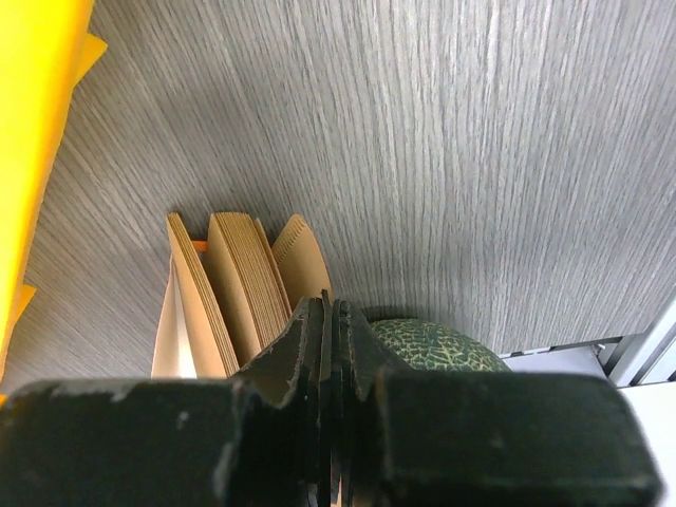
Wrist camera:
The arm's lateral step to align the jaws with the green netted melon is four centimetres to the right.
By my estimate, the green netted melon is nineteen centimetres from the camera.
